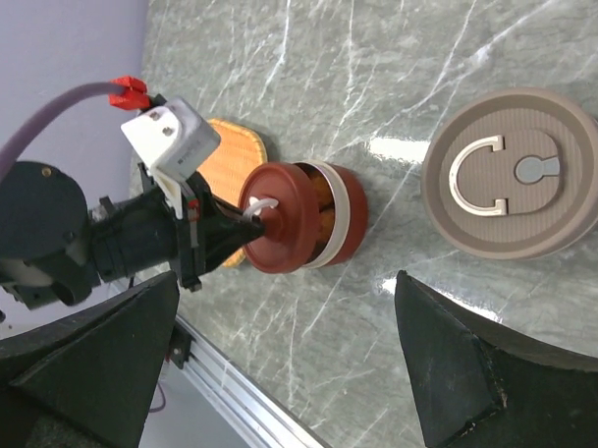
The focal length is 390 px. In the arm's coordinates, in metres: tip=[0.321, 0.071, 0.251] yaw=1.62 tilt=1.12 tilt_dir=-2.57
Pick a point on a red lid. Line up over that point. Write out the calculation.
Red lid: pixel (285, 248)
Where the gripper would land: (503, 261)
Gap right in the picture ≈ -0.172 m
Gap up in the picture ≈ 0.009 m
Picture right, in the arm's axes = (cos(yaw), sin(yaw)) = (cos(1.62), sin(1.62)) = (-0.049, 0.999)
Picture up, in the arm's axes = (-sin(yaw), cos(yaw)) = (-0.999, -0.049)
Move = gap right × picture right + gap up × picture up = -0.172 × (-0.049, 0.999) + 0.009 × (-0.999, -0.049) = (-0.001, -0.172) m
Goal = tip + move = (0.321, 0.071) + (-0.001, -0.172) = (0.320, -0.101) m
Distance to move = √((-0.001)² + (-0.172)²) = 0.172 m
Lined up to begin with (within 0.02 m)? 0.172 ≥ 0.02, so no
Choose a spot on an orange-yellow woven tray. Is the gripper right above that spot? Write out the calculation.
Orange-yellow woven tray: pixel (239, 152)
Where the gripper would land: (503, 261)
Gap right in the picture ≈ -0.343 m
Gap up in the picture ≈ 0.143 m
Picture right, in the arm's axes = (cos(yaw), sin(yaw)) = (cos(1.62), sin(1.62)) = (-0.049, 0.999)
Picture up, in the arm's axes = (-sin(yaw), cos(yaw)) = (-0.999, -0.049)
Move = gap right × picture right + gap up × picture up = -0.343 × (-0.049, 0.999) + 0.143 × (-0.999, -0.049) = (-0.126, -0.350) m
Goal = tip + move = (0.321, 0.071) + (-0.126, -0.350) = (0.195, -0.279) m
Distance to move = √((-0.126)² + (-0.350)²) = 0.372 m
Lined up (within 0.02 m)? 0.372 ≥ 0.02, so no
